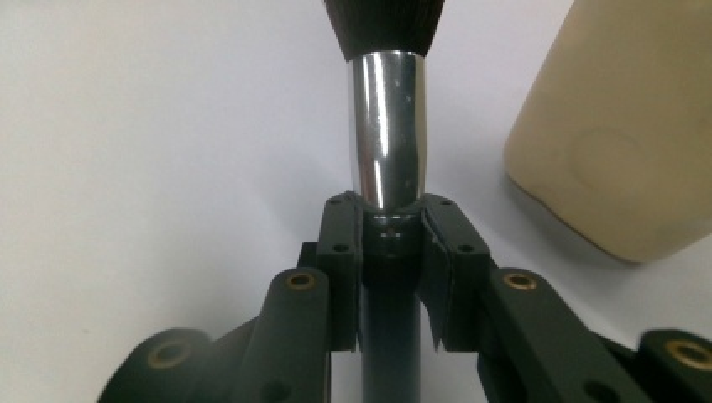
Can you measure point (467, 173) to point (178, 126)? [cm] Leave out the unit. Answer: 15.9
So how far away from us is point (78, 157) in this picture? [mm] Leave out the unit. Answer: 192
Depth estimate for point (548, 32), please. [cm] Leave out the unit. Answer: 25.5
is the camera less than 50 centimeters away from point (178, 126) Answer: yes
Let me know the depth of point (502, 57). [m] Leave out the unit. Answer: 0.239
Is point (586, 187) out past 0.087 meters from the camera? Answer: yes
